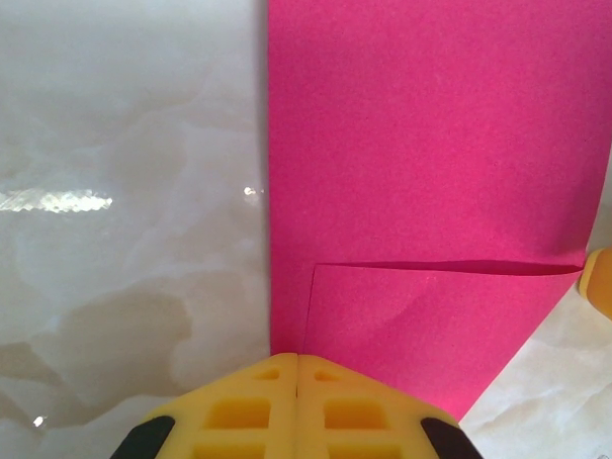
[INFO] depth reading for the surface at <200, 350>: 0.088 metres
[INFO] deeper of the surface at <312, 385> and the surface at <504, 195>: The surface at <504, 195>
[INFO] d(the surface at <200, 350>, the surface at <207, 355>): 0.002 metres
